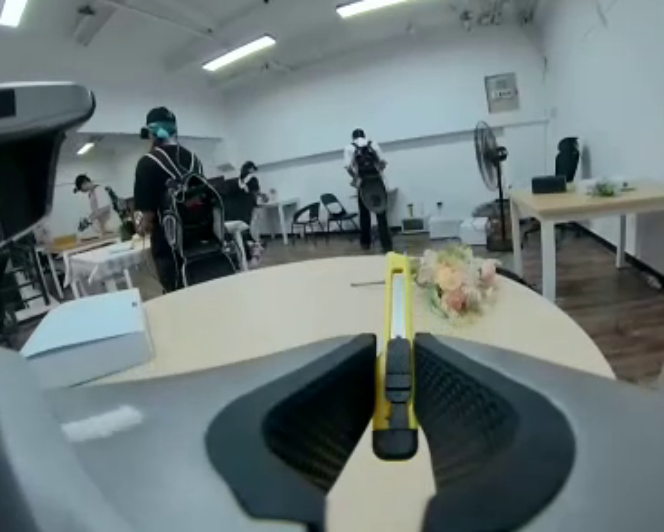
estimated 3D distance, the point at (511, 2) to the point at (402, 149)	2.89 m
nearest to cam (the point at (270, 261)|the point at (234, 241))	The point at (234, 241)
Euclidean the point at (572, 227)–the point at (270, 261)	4.38 m
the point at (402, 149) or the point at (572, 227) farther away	The point at (402, 149)
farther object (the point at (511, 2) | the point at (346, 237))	The point at (346, 237)
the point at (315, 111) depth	4.37 m
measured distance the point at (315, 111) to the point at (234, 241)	3.13 m
